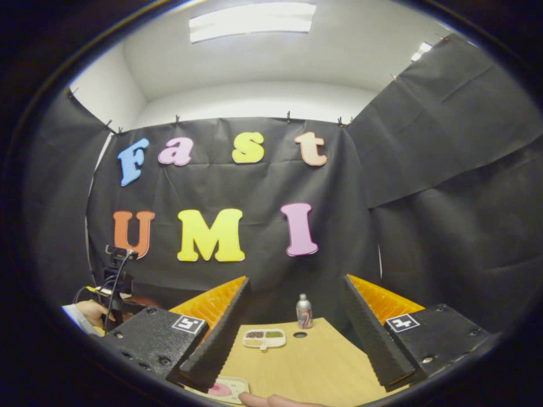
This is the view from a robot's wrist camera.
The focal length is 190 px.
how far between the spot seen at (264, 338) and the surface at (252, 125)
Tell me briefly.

Somewhere around 132.5 centimetres.

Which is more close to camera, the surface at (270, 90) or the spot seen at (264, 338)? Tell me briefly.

The closer one is the spot seen at (264, 338).

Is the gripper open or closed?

The gripper is open, with its two jaws wide apart.

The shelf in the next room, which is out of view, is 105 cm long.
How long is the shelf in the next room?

105 cm

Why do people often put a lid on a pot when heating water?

A lid keeps the heat in, so the water boils sooner.

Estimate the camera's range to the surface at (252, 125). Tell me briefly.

It's about 112.7 centimetres away.

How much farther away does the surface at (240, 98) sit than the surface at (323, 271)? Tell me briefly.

Depth difference is 70.1 centimetres.

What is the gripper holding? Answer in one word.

Nothing

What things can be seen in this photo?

There are colourful letters on a black curtain, a wooden table with a bottle and a pale divided tray, a ceiling light, parts of people's hands and the gripper's two jaws.

